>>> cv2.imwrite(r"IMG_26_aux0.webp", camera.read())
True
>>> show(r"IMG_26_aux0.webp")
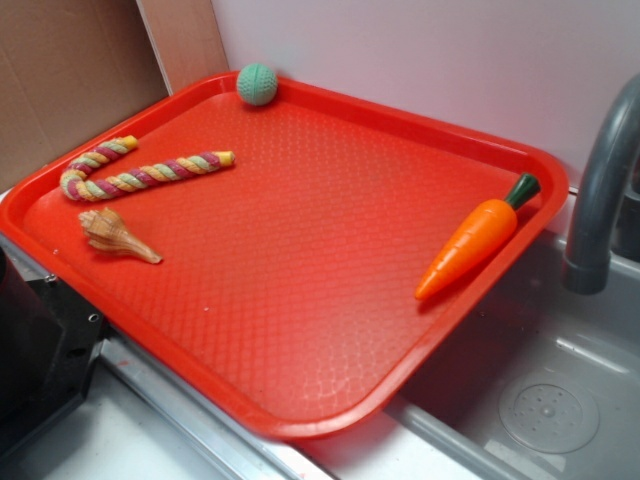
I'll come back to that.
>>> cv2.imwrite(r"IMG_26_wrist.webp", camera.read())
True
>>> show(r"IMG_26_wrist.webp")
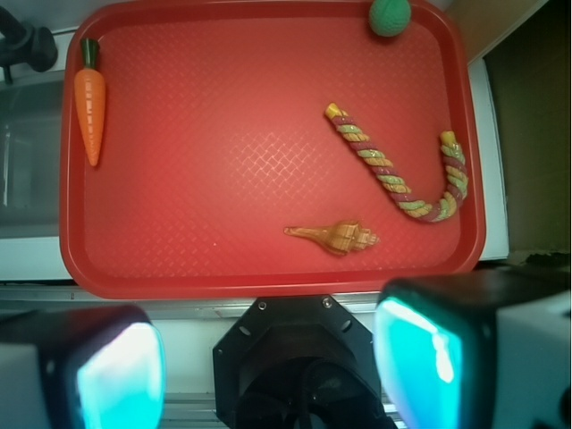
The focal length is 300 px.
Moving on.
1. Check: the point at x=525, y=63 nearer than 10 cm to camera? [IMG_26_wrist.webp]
no
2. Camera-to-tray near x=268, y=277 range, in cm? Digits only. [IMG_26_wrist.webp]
28.3
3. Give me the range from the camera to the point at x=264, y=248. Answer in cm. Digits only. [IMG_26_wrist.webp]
28.6
